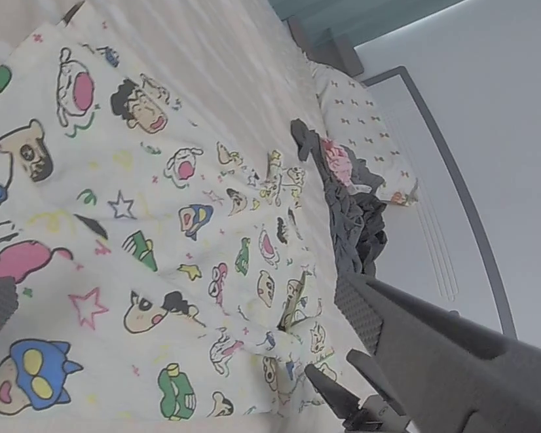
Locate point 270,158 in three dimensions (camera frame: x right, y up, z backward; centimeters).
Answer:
(0.2, 9.8, -59.6)

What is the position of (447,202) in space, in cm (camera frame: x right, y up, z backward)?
(70.7, 2.4, -136.5)

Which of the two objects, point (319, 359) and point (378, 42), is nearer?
point (319, 359)

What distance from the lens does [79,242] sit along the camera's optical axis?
0.550 ft

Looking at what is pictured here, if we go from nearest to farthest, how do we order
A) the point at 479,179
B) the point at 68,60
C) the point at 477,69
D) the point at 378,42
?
the point at 68,60 → the point at 479,179 → the point at 477,69 → the point at 378,42

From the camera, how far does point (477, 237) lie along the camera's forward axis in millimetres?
1269

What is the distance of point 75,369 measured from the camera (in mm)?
169

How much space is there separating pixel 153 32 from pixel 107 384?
0.354 m

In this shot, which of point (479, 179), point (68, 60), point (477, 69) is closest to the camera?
point (68, 60)

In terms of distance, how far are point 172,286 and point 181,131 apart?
15.2cm

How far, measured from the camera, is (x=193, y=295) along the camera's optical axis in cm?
25.9

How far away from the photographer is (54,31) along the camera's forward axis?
0.183 meters

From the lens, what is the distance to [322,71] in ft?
4.709

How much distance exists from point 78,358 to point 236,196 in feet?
0.894

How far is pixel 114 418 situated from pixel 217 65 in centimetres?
47.1

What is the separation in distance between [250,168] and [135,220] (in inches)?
10.34

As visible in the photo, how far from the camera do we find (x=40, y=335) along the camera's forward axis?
0.147 meters

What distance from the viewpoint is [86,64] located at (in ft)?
0.681

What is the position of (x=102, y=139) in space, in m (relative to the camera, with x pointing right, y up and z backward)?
(-0.124, 0.053, -0.228)

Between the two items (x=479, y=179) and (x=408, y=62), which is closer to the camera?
(x=479, y=179)

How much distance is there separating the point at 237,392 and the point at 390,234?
1.192 metres

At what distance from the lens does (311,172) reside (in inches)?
35.70

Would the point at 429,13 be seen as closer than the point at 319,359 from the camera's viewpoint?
No
